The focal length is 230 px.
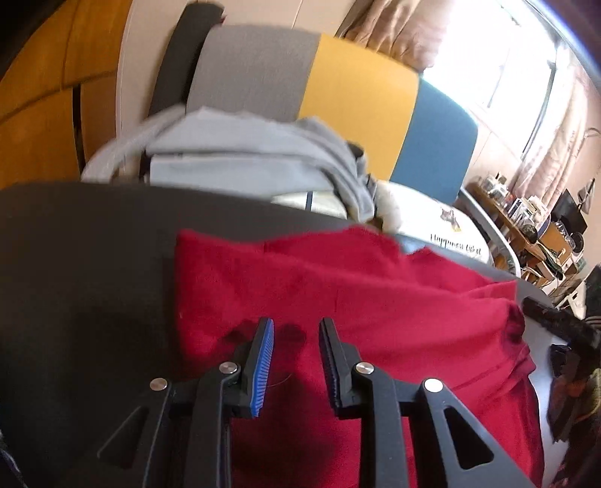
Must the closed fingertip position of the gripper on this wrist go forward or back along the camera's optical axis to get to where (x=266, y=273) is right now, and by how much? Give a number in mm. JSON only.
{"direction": "forward", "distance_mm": 25}

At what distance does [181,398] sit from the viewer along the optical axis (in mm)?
62

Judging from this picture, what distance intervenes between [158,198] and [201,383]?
0.24 meters

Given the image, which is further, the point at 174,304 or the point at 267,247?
the point at 267,247

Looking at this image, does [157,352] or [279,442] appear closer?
[279,442]

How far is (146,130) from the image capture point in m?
0.41

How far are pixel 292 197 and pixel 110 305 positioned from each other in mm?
419

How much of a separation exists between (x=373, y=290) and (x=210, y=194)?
216 millimetres

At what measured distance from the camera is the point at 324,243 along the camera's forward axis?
0.21 meters

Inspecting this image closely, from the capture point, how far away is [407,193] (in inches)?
26.10

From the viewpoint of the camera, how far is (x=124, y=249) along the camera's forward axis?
0.17 meters

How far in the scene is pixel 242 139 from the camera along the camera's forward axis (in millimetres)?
479

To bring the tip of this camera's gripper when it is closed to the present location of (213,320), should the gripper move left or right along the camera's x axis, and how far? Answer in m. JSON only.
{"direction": "left", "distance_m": 0.052}

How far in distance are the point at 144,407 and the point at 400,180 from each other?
908 millimetres

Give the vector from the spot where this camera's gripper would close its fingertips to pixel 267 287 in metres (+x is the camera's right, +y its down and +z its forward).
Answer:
(-0.020, -0.015, 0.022)

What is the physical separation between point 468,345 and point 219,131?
0.62m

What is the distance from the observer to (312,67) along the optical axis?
53.4 cm

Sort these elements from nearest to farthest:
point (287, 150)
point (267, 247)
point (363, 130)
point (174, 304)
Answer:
point (174, 304) → point (267, 247) → point (287, 150) → point (363, 130)

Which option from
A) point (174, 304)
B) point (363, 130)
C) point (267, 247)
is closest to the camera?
point (174, 304)

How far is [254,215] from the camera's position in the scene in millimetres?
254

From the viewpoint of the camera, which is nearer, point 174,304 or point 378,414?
point 378,414

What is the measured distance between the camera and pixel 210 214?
236 millimetres

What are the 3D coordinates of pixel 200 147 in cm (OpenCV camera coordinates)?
(-22.1, -25.5, 44.6)

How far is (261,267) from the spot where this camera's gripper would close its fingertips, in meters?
0.05

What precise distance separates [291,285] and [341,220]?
16.7 cm

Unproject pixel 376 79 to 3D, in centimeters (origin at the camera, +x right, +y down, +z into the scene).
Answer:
(26.6, -60.0, 55.7)

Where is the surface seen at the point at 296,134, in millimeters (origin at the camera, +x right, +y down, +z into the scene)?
(-1, -332, 546)
